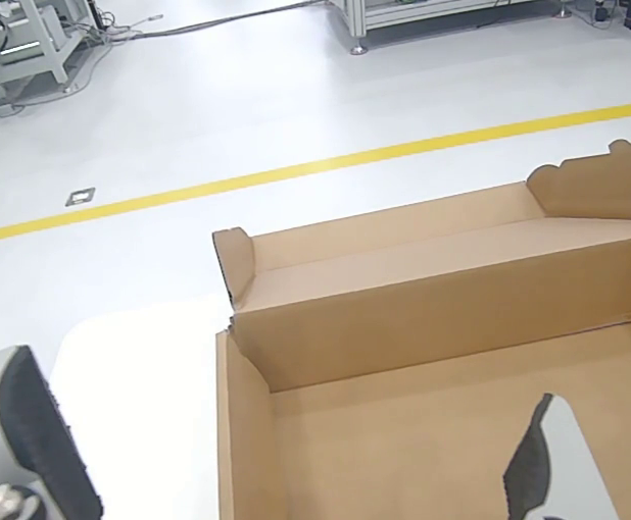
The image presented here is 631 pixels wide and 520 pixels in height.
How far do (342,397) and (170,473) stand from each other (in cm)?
12.9

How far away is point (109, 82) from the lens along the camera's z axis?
3.350 meters

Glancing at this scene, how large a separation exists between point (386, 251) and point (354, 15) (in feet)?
8.930

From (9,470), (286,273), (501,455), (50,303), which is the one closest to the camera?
(9,470)

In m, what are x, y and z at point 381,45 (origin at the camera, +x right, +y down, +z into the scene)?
(0.359, -1.173, 3.036)

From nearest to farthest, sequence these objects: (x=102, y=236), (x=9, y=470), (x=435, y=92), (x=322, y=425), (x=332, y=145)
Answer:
(x=9, y=470) → (x=322, y=425) → (x=102, y=236) → (x=332, y=145) → (x=435, y=92)

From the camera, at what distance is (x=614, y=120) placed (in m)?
2.063

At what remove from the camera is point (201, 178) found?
2170mm

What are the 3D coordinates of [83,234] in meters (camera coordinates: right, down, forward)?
(-0.939, -0.112, 1.978)

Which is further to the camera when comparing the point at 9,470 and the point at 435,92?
the point at 435,92

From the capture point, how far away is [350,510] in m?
0.260

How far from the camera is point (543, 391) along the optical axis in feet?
1.030

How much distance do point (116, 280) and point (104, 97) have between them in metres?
1.884

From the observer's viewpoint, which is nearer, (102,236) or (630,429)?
(630,429)

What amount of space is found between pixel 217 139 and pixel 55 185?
2.650ft

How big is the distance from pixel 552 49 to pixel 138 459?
294.7 cm

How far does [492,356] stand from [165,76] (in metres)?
3.284

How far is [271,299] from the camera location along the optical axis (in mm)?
340

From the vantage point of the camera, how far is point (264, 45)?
336.2cm

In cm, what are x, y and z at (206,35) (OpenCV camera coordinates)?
(-76.3, -154.6, 372.4)

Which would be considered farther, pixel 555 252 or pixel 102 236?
pixel 102 236

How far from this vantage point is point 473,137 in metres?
2.100

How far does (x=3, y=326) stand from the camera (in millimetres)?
1587
